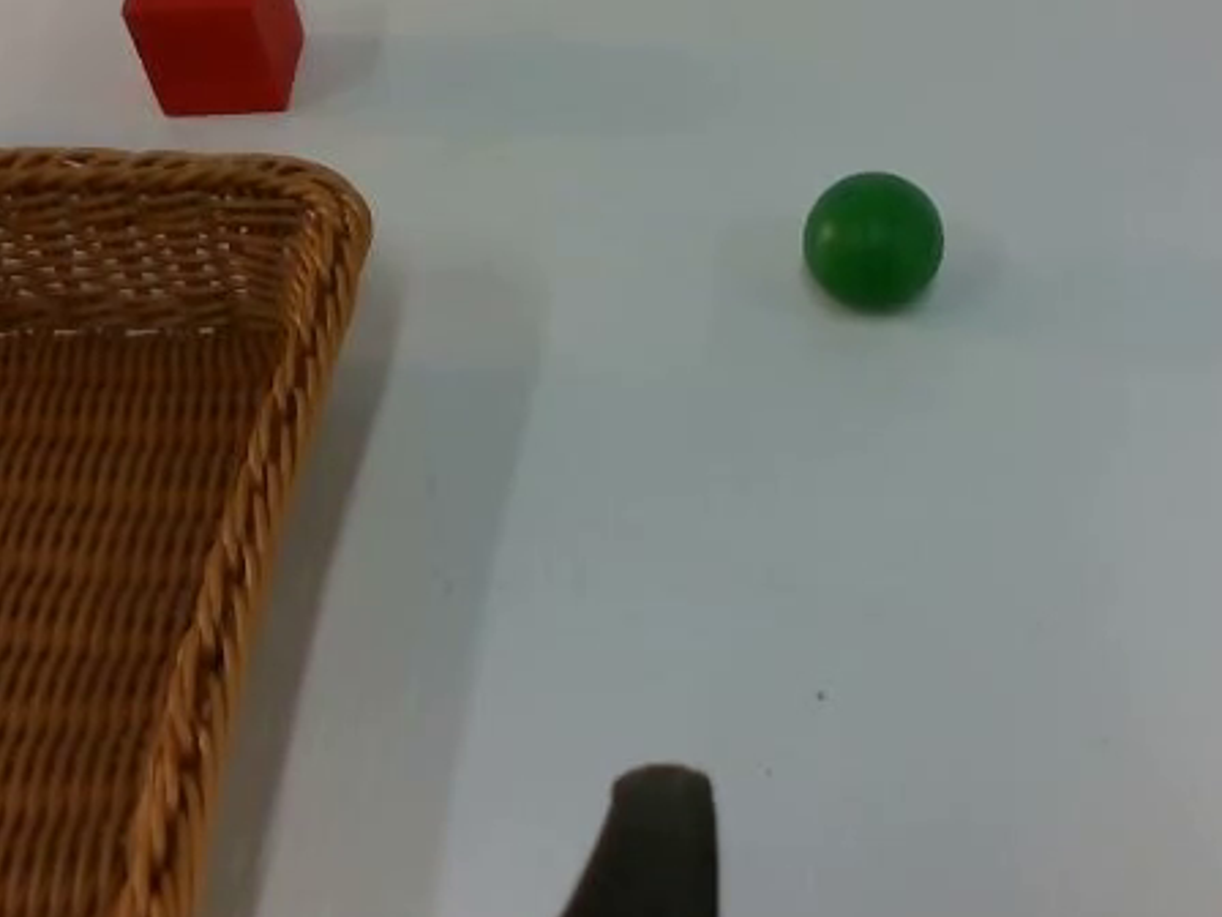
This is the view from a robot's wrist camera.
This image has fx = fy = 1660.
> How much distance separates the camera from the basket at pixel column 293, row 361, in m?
0.459 m
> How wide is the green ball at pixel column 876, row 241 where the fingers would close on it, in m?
0.044 m
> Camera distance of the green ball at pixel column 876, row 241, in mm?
515 mm
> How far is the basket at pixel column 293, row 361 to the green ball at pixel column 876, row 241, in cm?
18.3 cm
